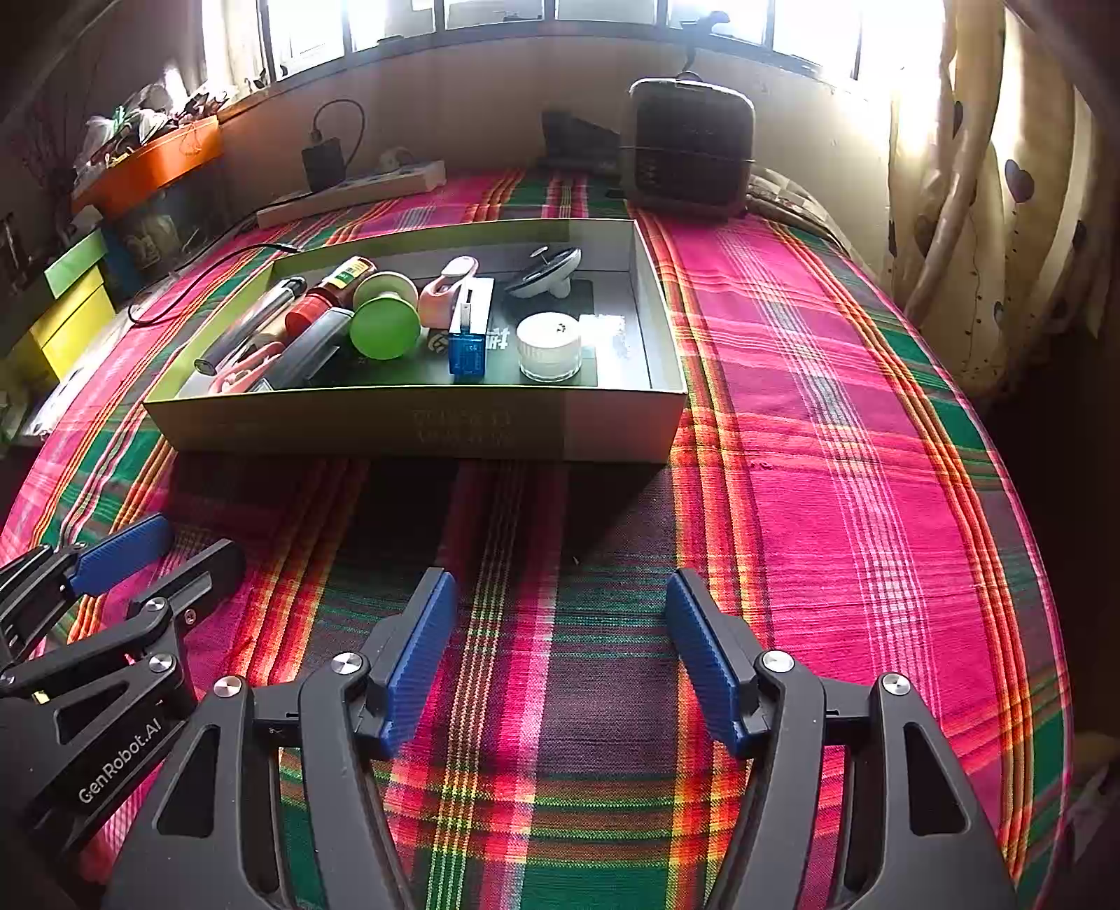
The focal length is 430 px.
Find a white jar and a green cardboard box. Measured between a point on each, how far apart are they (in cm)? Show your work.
White jar: at (550, 345), depth ≈ 16.7 cm
Green cardboard box: at (421, 424), depth ≈ 14.0 cm
Gap in the image plane ≈ 5.5 cm
Depth gap = 16.7 − 14.0 = 2.7 cm
Straight-line distance = √(gap in the image plane² + depth gap²) = √(5.5² + 2.7²) = 6.1 cm
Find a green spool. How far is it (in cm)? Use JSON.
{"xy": [383, 324], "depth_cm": 17.7}
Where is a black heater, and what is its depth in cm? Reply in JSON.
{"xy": [690, 144], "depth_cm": 27.9}
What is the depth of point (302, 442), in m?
0.15
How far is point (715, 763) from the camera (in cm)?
9.1
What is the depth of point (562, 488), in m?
0.15
